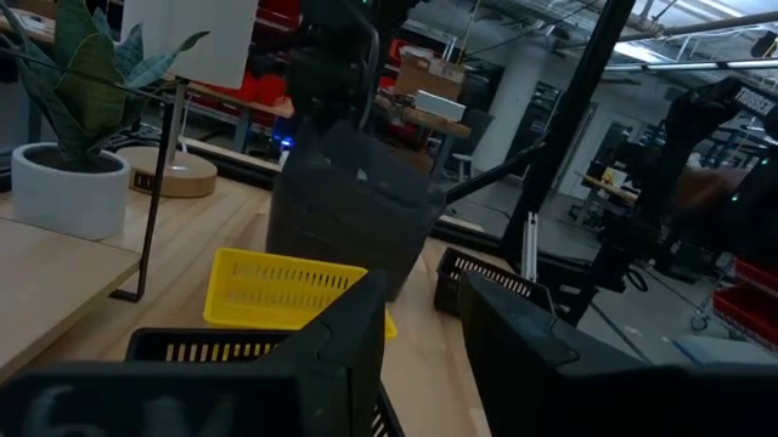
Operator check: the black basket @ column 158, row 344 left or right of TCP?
Left, judging by the image.
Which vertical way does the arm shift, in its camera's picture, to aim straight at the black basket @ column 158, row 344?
Down, in the camera frame.
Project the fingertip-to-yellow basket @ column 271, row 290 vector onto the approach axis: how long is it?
0.25 metres ahead.
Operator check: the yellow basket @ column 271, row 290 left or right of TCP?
For the yellow basket @ column 271, row 290, it's left.
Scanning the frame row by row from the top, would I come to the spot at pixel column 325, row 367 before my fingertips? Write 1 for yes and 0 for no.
0.
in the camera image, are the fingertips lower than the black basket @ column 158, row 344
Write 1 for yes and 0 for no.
0.
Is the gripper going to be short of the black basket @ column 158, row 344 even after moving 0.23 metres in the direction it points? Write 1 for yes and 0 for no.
0
